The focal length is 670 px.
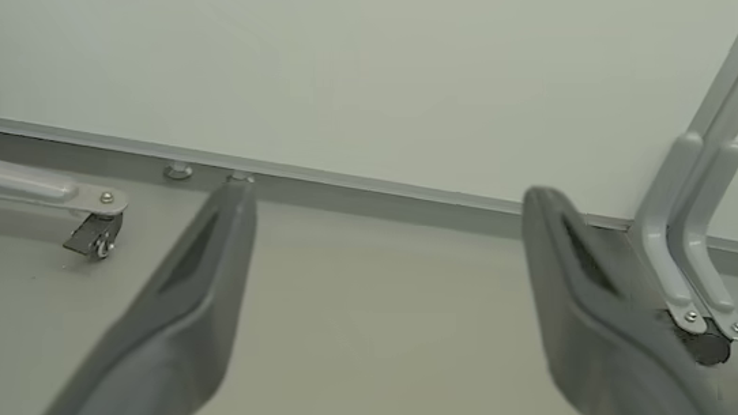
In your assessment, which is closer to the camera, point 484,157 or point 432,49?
point 432,49

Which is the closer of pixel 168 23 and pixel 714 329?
pixel 168 23

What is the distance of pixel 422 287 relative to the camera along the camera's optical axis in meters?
0.878

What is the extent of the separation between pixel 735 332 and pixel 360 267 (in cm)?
49.3

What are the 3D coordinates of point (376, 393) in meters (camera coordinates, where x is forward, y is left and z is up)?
(0.732, -0.010, -0.201)

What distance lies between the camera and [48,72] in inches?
31.13

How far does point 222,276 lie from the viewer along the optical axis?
94 millimetres

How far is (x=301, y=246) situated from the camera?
35.06 inches

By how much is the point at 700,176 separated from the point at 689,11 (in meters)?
0.249

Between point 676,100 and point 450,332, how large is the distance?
1.398 ft

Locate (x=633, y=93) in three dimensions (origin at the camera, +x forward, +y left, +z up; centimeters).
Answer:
(85.6, -34.6, 14.9)

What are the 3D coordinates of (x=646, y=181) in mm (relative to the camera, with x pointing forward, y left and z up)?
(944, -395, 38)

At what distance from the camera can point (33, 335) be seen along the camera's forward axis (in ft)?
2.261

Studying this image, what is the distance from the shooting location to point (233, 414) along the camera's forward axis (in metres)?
0.671

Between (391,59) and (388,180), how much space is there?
0.592ft

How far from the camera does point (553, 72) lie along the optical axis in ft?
2.729

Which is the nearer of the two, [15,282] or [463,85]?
[15,282]

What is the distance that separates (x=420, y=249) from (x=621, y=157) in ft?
1.004

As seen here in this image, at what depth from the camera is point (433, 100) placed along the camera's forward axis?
846 mm

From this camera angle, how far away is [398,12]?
0.772m

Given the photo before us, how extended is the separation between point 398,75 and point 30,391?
0.527m
